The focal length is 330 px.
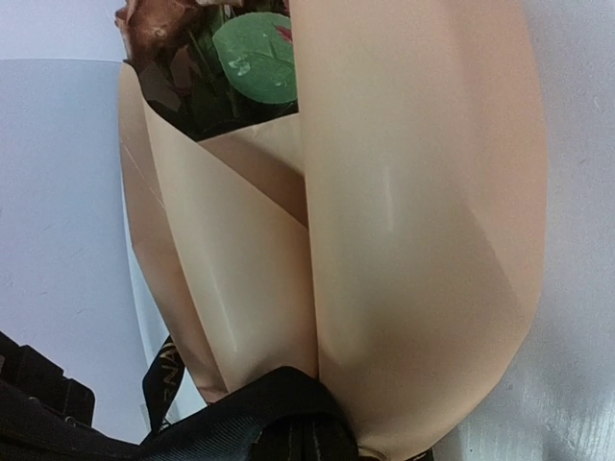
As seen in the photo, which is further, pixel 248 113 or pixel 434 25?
pixel 248 113

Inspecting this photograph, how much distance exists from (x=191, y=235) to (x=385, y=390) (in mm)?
73

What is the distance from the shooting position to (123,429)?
533 mm

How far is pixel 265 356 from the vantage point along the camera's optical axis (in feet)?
0.339

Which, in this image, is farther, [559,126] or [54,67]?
[54,67]

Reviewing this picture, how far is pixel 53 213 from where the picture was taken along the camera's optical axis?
49.6 centimetres

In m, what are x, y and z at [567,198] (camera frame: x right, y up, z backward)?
(0.083, 0.010, -0.080)

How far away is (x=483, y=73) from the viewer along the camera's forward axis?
0.079 metres

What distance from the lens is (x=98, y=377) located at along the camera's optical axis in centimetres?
51.7

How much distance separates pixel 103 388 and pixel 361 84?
2.272 feet

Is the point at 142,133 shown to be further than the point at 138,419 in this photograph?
No

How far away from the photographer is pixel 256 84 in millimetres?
105

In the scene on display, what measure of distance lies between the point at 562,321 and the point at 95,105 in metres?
0.764

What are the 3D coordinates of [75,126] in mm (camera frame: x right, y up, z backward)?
(-452, 210, -537)

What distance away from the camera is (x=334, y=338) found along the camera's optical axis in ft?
0.293

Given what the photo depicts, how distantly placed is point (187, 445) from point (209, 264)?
0.054 m

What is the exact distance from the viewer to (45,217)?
48.5 centimetres

